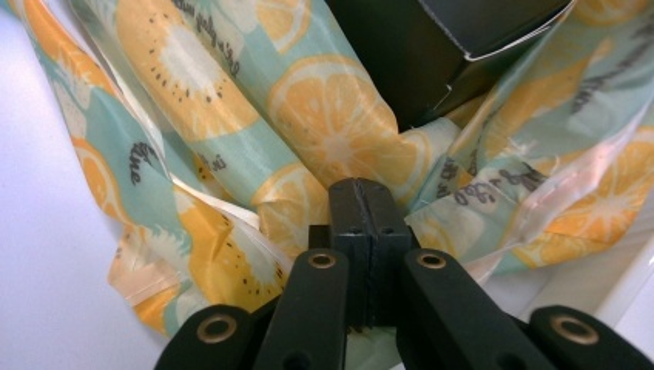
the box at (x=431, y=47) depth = 0.087 metres
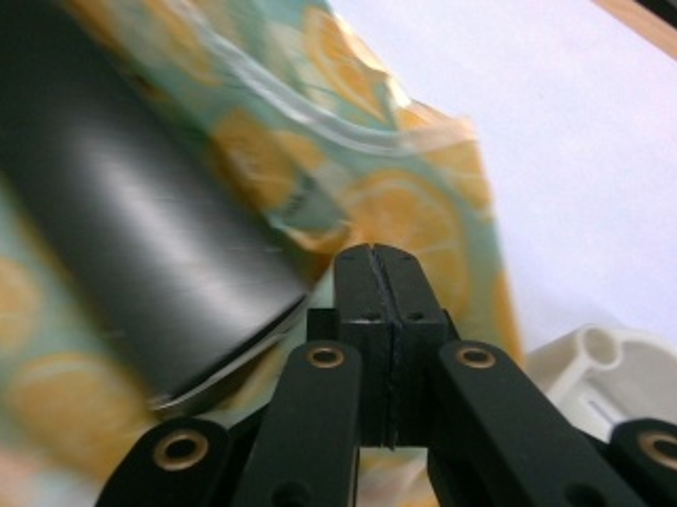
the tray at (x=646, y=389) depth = 0.173 metres
